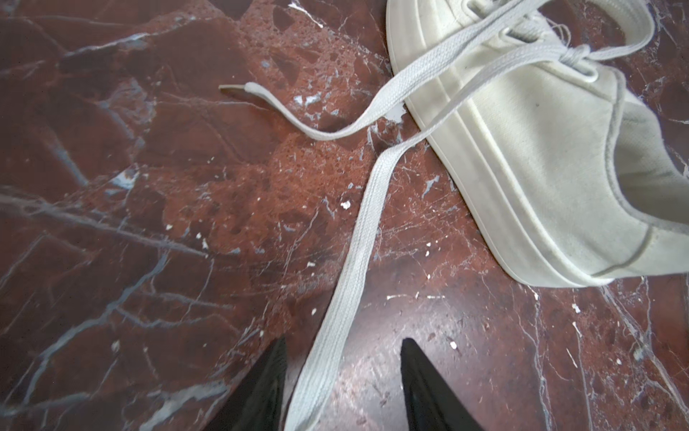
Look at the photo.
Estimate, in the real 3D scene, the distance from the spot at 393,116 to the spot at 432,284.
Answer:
Looks like 116 millimetres.
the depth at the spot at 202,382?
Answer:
It's roughly 126 millimetres from the lens.
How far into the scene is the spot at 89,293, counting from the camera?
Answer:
It's 120 millimetres away.
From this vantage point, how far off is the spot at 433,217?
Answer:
I'd estimate 175 millimetres.
